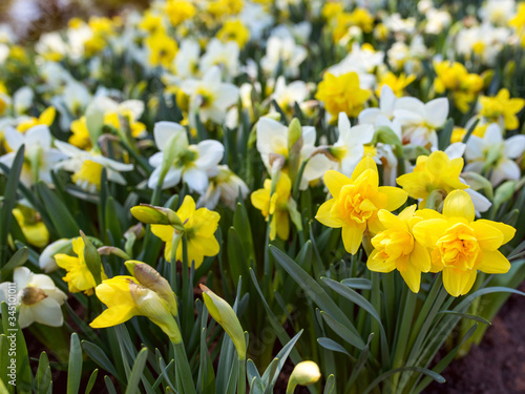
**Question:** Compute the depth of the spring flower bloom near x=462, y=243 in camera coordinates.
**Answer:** 0.510 meters

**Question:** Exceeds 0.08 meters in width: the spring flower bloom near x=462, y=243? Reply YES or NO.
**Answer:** NO

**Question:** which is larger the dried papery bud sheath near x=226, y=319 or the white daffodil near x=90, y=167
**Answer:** the white daffodil

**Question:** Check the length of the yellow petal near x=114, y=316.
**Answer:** 0.035 meters

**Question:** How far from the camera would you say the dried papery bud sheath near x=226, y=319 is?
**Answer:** 0.515 meters

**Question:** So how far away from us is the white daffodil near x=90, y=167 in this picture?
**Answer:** 0.761 meters

